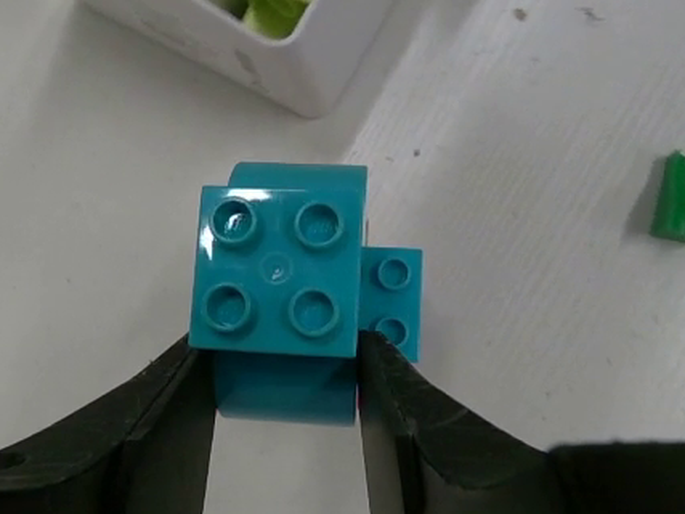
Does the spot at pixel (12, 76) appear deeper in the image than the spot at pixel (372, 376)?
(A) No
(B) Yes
B
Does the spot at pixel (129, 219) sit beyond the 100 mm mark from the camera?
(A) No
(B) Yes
B
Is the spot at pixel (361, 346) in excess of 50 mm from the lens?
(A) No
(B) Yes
B
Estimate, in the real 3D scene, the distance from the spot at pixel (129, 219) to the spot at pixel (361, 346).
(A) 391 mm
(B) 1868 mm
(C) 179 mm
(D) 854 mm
C
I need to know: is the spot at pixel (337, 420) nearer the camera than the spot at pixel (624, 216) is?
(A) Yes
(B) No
A
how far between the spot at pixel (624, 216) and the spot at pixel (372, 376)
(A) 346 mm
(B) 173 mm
B
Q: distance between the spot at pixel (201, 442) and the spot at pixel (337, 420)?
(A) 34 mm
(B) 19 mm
A
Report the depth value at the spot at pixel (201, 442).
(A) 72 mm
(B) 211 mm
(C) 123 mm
C
